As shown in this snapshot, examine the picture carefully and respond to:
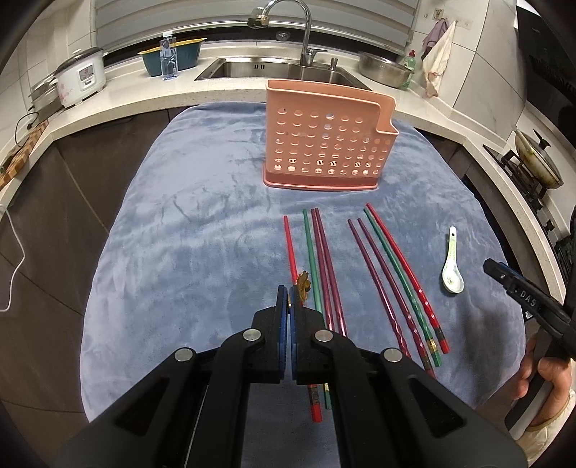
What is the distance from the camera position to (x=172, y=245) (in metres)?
0.238

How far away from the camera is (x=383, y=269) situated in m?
0.253

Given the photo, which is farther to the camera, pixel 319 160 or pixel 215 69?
pixel 215 69

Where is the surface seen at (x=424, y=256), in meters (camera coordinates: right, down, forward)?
(0.192, 0.032, 0.270)

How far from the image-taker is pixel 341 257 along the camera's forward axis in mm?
258

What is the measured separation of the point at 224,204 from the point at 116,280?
175 mm

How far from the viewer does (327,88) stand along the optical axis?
25.6cm

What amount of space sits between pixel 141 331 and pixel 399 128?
0.708m

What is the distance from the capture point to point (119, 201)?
69.5 centimetres

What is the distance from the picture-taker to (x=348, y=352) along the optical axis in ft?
0.227

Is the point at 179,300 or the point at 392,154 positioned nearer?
the point at 179,300

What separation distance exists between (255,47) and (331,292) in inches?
42.13

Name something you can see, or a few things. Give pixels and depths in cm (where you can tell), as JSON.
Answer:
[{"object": "sink", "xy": [274, 70], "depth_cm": 79.6}, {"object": "pink perforated utensil holder", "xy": [327, 144], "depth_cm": 26.6}, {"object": "gold flower spoon", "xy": [303, 281]}, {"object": "blue cloth", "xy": [187, 234], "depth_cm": 25.1}]

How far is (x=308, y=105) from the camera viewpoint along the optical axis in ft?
0.729

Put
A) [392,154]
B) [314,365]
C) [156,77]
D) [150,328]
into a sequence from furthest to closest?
1. [156,77]
2. [392,154]
3. [150,328]
4. [314,365]

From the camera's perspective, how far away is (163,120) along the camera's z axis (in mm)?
483

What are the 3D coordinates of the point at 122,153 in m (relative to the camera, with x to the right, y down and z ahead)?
(-0.536, -0.260, 0.533)

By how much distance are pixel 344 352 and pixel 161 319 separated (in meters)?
0.195
